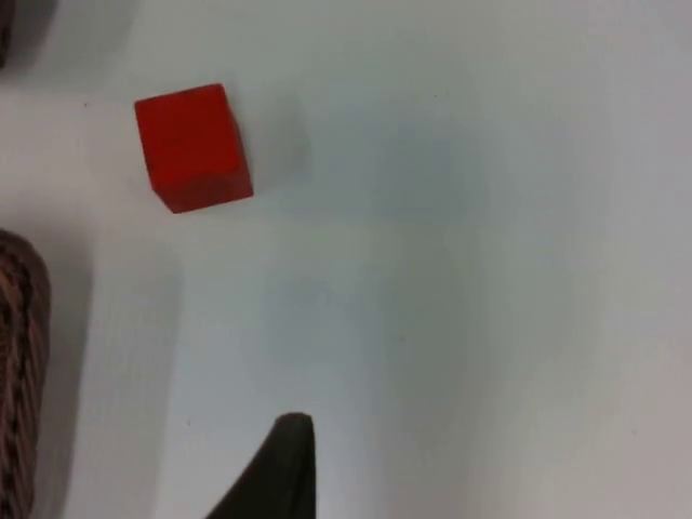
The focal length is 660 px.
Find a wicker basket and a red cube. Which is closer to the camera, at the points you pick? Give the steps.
Wicker basket: pixel (25, 289), depth ≈ 31.2 cm
Red cube: pixel (188, 129), depth ≈ 34.6 cm
Compare the depths: 31.2 < 34.6
Closer to the camera: wicker basket
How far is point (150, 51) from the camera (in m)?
0.409
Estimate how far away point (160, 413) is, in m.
0.364
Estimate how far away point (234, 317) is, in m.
0.375
